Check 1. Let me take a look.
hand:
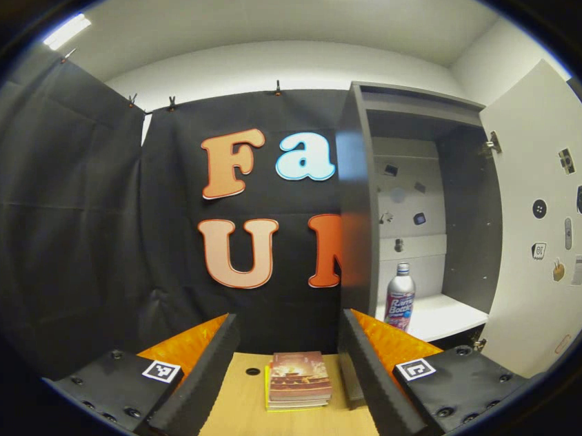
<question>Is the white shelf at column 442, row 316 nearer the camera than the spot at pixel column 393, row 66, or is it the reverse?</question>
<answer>The white shelf at column 442, row 316</answer>
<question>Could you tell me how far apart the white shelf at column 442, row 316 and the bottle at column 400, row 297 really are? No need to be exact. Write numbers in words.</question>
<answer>Nine inches</answer>
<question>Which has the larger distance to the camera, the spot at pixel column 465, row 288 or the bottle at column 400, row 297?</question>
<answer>The spot at pixel column 465, row 288</answer>
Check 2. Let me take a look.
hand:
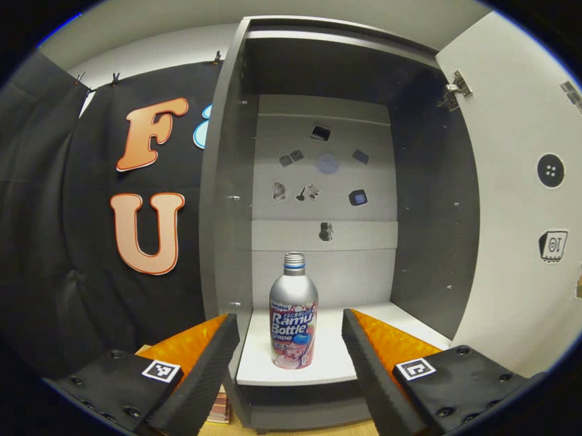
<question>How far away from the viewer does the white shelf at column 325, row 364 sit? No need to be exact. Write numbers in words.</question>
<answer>Ten inches</answer>
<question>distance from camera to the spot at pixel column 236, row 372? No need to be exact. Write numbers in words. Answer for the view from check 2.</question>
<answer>Nine inches</answer>
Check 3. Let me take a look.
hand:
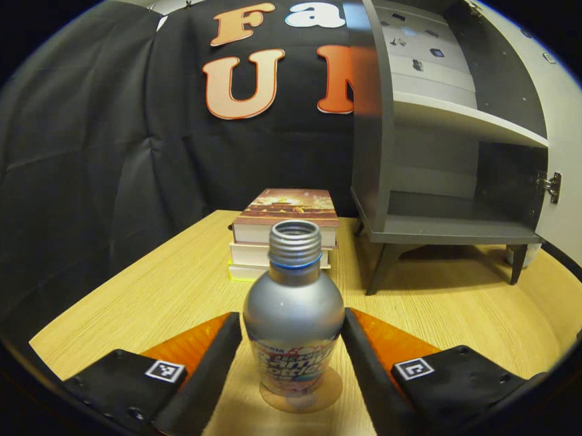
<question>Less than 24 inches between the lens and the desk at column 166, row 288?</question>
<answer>Yes</answer>
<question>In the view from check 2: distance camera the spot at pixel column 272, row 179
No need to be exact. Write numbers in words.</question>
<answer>Twenty-one inches</answer>
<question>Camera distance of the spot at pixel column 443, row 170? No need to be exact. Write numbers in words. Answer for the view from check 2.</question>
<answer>Fourteen inches</answer>
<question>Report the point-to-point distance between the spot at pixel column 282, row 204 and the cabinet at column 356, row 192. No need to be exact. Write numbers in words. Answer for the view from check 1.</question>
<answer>Seventeen inches</answer>
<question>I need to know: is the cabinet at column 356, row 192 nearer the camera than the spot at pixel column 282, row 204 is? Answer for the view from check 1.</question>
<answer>Yes</answer>
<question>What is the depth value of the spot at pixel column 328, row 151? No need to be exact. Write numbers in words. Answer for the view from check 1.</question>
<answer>Thirty-six inches</answer>
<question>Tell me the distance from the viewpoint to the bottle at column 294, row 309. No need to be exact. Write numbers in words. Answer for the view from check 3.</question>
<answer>Four inches</answer>
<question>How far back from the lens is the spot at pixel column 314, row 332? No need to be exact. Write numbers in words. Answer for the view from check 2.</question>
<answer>Eleven inches</answer>
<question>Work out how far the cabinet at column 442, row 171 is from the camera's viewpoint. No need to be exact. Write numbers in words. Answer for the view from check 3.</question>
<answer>Eighteen inches</answer>
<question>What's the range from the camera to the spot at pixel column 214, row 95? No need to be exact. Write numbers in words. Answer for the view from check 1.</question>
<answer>Forty-three inches</answer>
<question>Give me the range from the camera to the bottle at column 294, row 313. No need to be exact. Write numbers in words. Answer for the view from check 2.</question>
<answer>Ten inches</answer>
